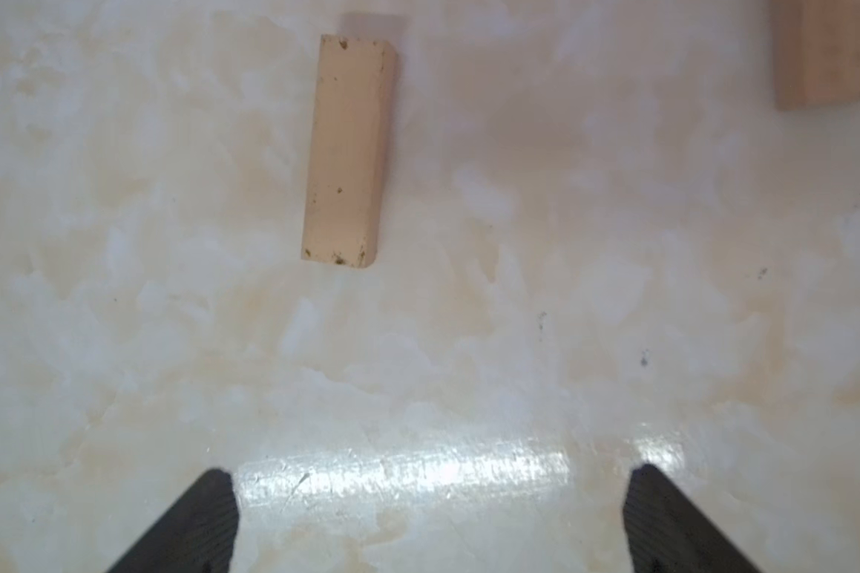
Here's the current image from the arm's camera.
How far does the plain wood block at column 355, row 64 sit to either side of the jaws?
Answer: 1.0 in to the left
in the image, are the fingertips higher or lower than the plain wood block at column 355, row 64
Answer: lower
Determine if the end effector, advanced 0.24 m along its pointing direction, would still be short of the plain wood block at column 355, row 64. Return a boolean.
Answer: false
